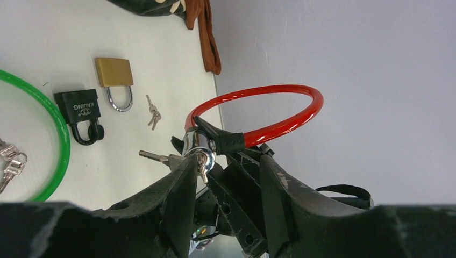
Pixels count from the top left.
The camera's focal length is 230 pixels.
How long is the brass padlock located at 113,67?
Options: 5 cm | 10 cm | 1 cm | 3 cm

10 cm

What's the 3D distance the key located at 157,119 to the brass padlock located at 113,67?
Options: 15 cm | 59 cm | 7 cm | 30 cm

15 cm

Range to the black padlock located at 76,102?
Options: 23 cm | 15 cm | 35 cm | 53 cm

35 cm

